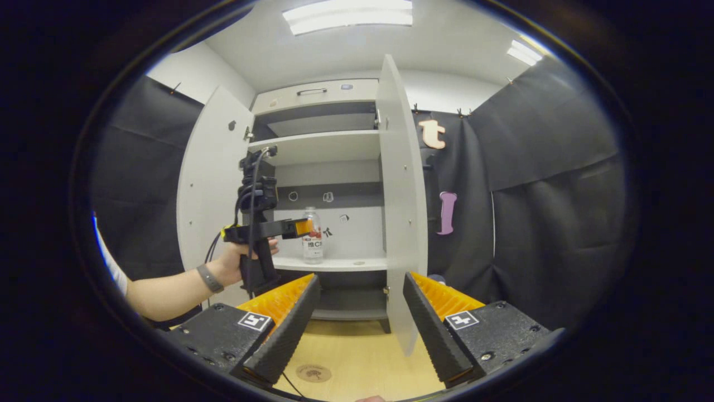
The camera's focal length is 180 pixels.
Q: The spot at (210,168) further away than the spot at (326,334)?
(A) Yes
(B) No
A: B
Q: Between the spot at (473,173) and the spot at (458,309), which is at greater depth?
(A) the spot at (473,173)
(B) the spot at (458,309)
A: A
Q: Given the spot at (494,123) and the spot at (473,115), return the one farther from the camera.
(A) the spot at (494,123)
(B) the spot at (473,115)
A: B
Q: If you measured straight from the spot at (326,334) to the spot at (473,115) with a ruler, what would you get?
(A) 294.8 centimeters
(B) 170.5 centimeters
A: B
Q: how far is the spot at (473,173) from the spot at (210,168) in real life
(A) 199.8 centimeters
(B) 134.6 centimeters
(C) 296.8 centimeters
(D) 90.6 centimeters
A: B
